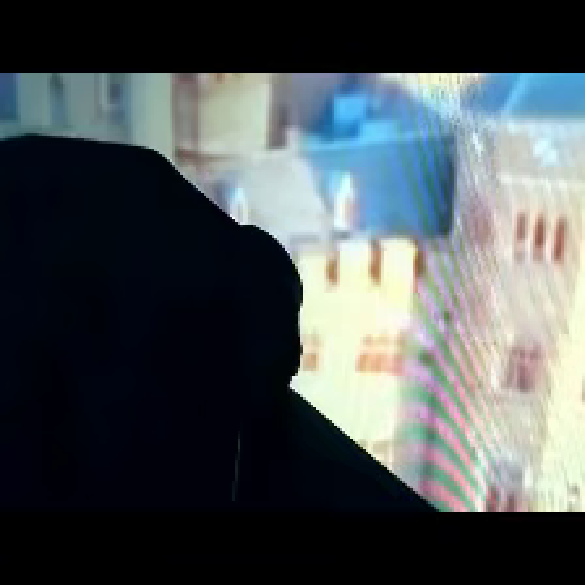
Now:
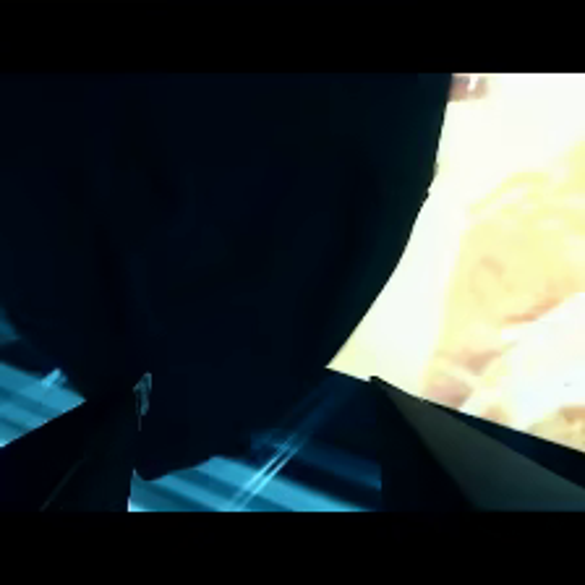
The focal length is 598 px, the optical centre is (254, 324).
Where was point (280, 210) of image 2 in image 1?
out of view
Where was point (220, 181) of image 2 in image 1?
out of view
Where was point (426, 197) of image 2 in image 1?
out of view
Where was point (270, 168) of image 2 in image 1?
out of view
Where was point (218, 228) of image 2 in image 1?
out of view
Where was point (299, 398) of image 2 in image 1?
out of view
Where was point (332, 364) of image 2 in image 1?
out of view
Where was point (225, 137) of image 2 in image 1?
out of view
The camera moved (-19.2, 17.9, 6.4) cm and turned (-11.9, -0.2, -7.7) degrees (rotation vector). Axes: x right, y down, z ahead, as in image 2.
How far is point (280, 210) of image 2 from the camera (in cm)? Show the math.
Same point in image 1: out of view, so can't triangulate
Estimated depth ~ 26.8 cm
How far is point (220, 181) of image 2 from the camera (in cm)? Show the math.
Same point in image 1: out of view, so can't triangulate
Estimated depth ~ 27.4 cm
